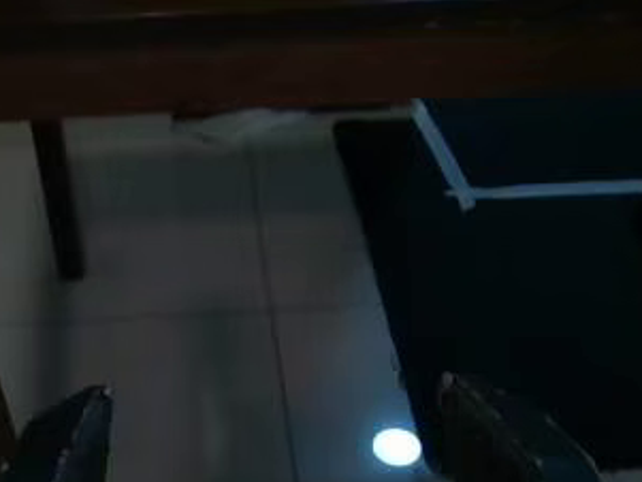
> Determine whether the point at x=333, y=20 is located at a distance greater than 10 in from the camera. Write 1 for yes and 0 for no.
1
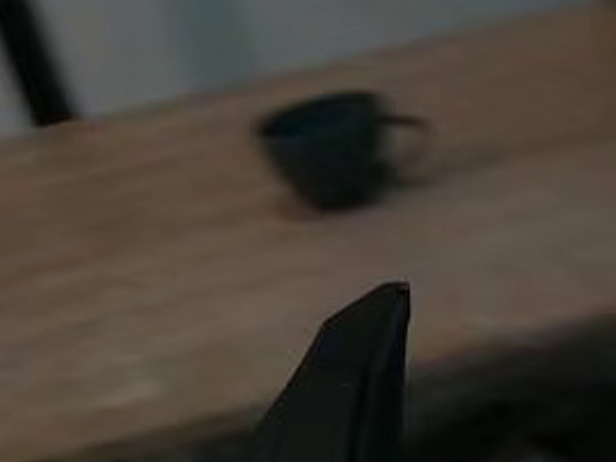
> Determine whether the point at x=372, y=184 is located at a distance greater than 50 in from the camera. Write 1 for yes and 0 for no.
0
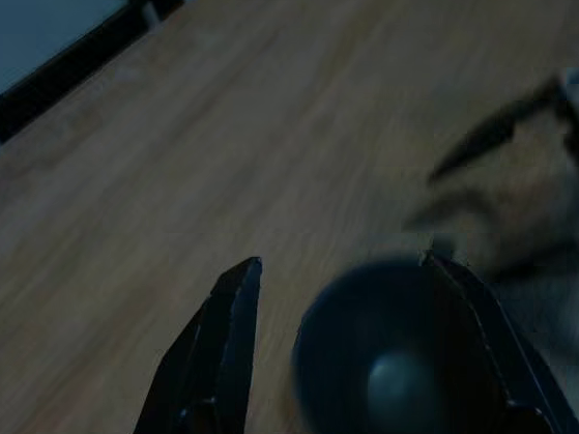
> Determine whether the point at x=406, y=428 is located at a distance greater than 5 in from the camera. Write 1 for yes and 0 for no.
1
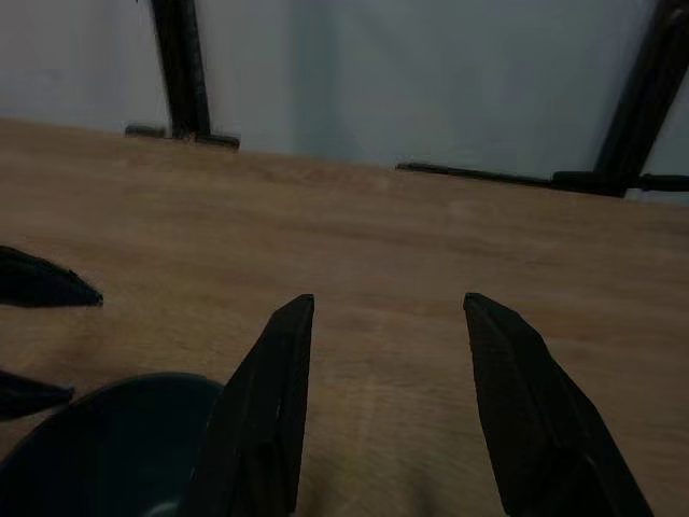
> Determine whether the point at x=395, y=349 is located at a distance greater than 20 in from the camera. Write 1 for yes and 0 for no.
0
